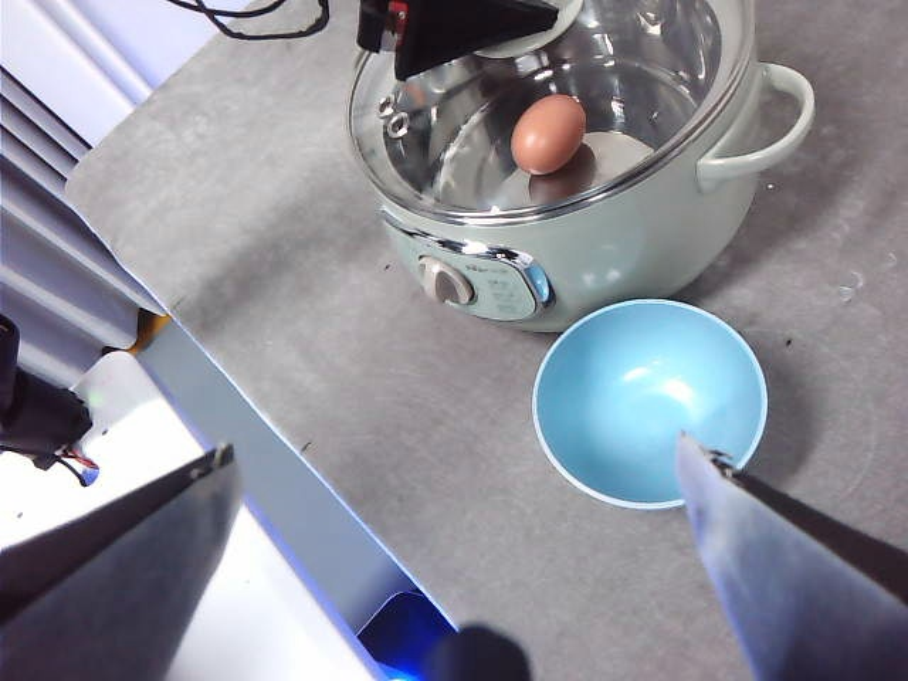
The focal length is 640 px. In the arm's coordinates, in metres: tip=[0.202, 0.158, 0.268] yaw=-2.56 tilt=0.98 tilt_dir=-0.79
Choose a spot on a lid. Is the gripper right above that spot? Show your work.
Lid: pixel (650, 67)
Where the gripper would land: (601, 645)
Error right in the picture ≈ 0.080 m
Error up in the picture ≈ 0.339 m
Picture right, in the arm's axes = (cos(yaw), sin(yaw)) = (cos(-2.56), sin(-2.56)) = (-0.836, -0.549)
Picture up, in the arm's axes = (-sin(yaw), cos(yaw)) = (0.549, -0.836)
Move = error right × picture right + error up × picture up = 0.080 × (-0.836, -0.549) + 0.339 × (0.549, -0.836) = (0.119, -0.327) m
Goal = tip + move = (0.202, 0.158) + (0.119, -0.327) = (0.321, -0.169) m
Distance to move = √(0.119² + (-0.327)²) = 0.348 m
Lined up (within 0.02 m)? 0.348 ≥ 0.02, so no
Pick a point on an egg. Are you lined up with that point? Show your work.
Egg: pixel (546, 138)
Where the gripper would land: (601, 645)
Error right in the picture ≈ 0.008 m (measured parallel to the ground, though from here the point appears left of the landing spot)
Error up in the picture ≈ 0.281 m
Picture right, in the arm's axes = (cos(yaw), sin(yaw)) = (cos(-2.56), sin(-2.56)) = (-0.836, -0.549)
Picture up, in the arm's axes = (-sin(yaw), cos(yaw)) = (0.549, -0.836)
Move = error right × picture right + error up × picture up = 0.008 × (-0.836, -0.549) + 0.281 × (0.549, -0.836) = (0.148, -0.239) m
Goal = tip + move = (0.202, 0.158) + (0.148, -0.239) = (0.350, -0.081) m
Distance to move = √(0.148² + (-0.239)²) = 0.281 m
Lined up (within 0.02 m)? 0.281 ≥ 0.02, so no
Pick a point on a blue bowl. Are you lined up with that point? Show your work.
Blue bowl: pixel (644, 372)
Where the gripper would land: (601, 645)
Error right in the picture ≈ 0.046 m
Error up in the picture ≈ 0.147 m
Picture right, in the arm's axes = (cos(yaw), sin(yaw)) = (cos(-2.56), sin(-2.56)) = (-0.836, -0.549)
Picture up, in the arm's axes = (-sin(yaw), cos(yaw)) = (0.549, -0.836)
Move = error right × picture right + error up × picture up = 0.046 × (-0.836, -0.549) + 0.147 × (0.549, -0.836) = (0.042, -0.148) m
Goal = tip + move = (0.202, 0.158) + (0.042, -0.148) = (0.244, 0.010) m
Distance to move = √(0.042² + (-0.148)²) = 0.154 m
Lined up (within 0.02 m)? 0.154 ≥ 0.02, so no
